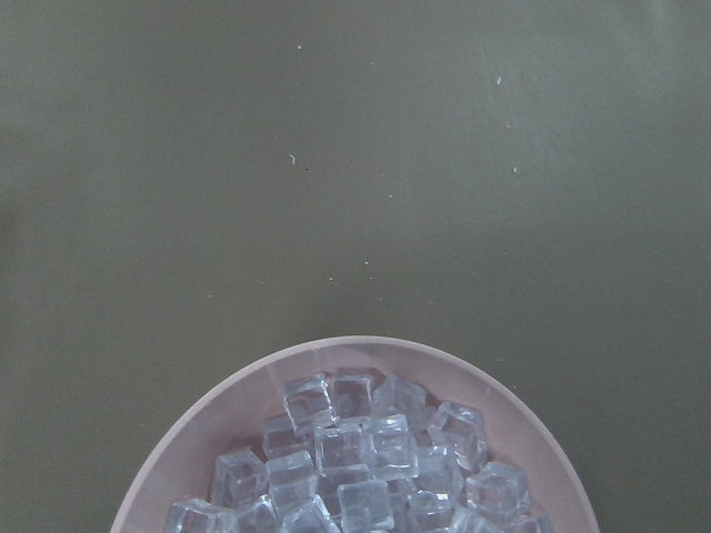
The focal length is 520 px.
### For grasp planning: is the width of the ice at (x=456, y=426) more than 0.4 inches? Return a boolean.
true

### Compared with the pink bowl at (x=226, y=416), which side is the ice on in the image, left or right?
right

